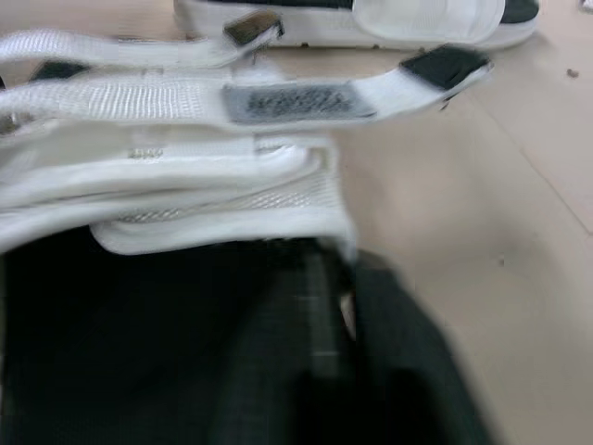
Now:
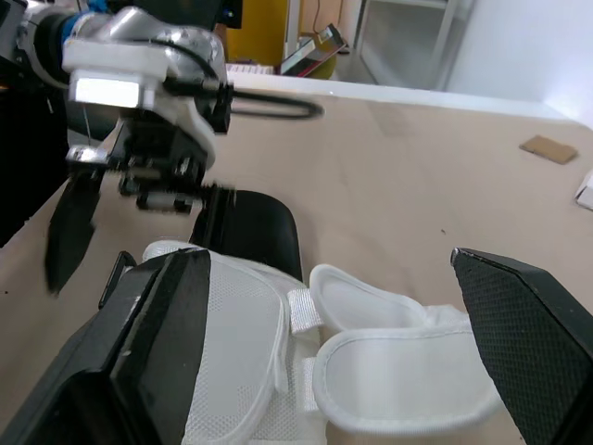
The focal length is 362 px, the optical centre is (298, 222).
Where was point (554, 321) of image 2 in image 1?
on the gripper
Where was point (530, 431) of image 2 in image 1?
on the gripper
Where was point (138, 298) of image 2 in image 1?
on the gripper
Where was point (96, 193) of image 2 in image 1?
out of view
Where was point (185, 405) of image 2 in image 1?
on the gripper
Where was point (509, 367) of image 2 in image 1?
on the gripper
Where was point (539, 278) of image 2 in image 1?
on the gripper
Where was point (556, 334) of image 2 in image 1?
on the gripper
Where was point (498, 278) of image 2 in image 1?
on the gripper
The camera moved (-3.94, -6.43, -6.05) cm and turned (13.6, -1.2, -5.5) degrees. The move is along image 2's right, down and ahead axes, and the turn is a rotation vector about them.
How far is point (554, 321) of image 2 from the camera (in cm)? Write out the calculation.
In image 1: it moves with the camera, so can't triangulate
Estimated depth ~ 6.2 cm
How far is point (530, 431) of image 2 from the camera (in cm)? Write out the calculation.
In image 1: it moves with the camera, so can't triangulate
Estimated depth ~ 7.0 cm
